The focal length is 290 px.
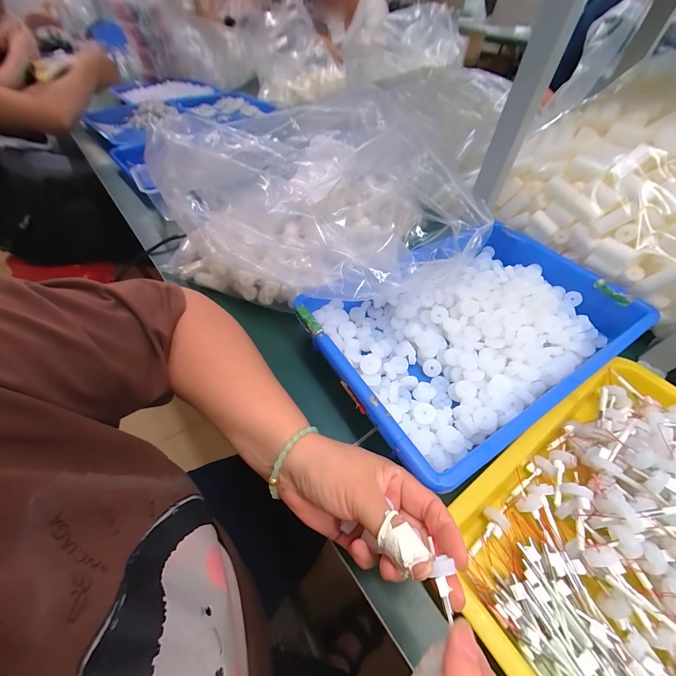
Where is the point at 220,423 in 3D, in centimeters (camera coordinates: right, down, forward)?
(-10.6, 7.8, 26.4)

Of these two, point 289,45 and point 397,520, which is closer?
point 397,520

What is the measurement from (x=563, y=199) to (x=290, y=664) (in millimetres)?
752

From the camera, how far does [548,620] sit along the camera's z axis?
0.21 meters

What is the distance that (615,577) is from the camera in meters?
0.21

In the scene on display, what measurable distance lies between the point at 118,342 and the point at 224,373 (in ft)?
0.40

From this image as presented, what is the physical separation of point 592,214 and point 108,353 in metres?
0.59

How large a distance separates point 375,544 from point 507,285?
1.106 ft

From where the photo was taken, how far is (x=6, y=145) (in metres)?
1.12

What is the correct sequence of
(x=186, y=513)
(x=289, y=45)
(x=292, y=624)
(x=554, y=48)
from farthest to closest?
(x=289, y=45) → (x=292, y=624) → (x=554, y=48) → (x=186, y=513)

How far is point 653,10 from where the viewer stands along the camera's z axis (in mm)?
423

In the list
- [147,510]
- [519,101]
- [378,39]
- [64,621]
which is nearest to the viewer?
[64,621]

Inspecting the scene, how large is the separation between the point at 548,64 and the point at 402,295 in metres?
0.29

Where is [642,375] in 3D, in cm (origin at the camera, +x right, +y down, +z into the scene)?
(33.9, 4.2, 32.5)

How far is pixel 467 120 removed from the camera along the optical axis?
0.55m

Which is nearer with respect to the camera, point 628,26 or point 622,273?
point 622,273

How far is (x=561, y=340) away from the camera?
0.33 metres

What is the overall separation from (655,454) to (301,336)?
35.3cm

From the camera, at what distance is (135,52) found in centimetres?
110.9

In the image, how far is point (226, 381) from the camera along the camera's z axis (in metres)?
0.27

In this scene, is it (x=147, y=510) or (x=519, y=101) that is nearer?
(x=147, y=510)

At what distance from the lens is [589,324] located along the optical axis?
383mm

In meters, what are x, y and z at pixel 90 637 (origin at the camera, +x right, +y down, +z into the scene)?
(-0.131, 0.158, 0.154)
